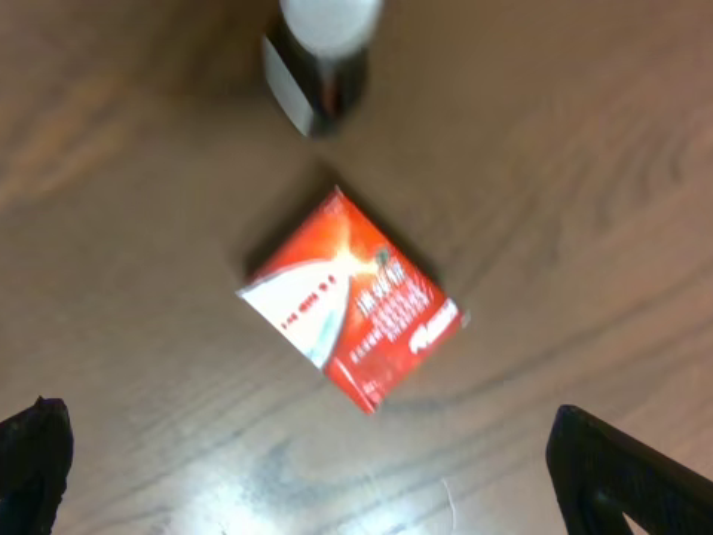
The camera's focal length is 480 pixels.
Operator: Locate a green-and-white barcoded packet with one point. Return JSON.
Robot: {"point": null}
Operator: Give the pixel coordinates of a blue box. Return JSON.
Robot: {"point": null}
